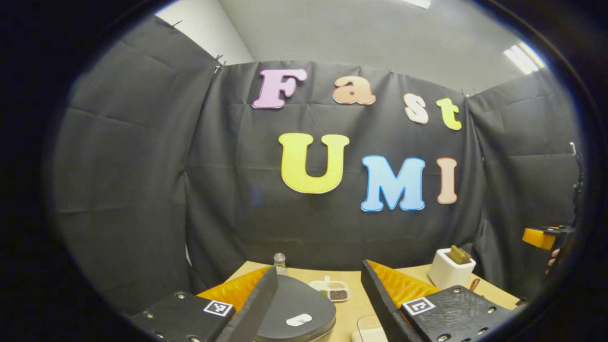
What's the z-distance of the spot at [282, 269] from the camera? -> 58.5 centimeters
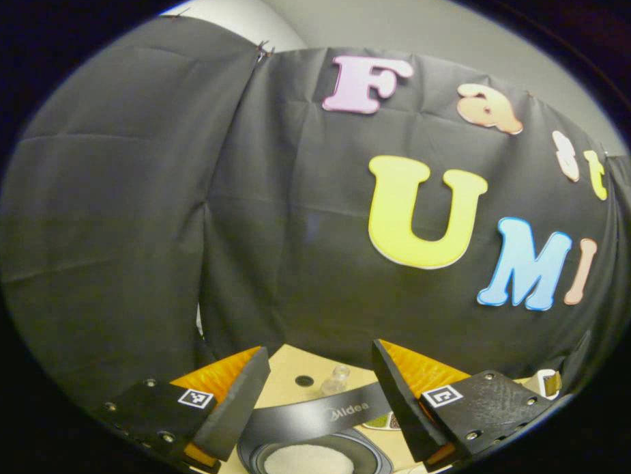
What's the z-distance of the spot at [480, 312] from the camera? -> 53.1 centimeters
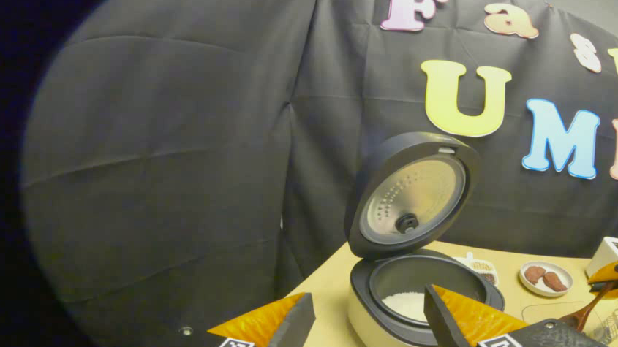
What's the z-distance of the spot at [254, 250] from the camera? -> 94.2 centimeters
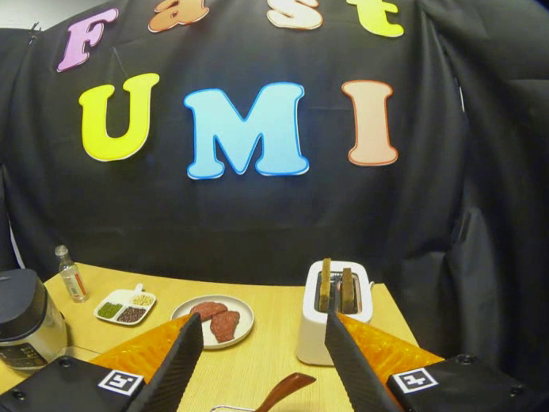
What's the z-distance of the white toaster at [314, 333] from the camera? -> 37.3 centimeters
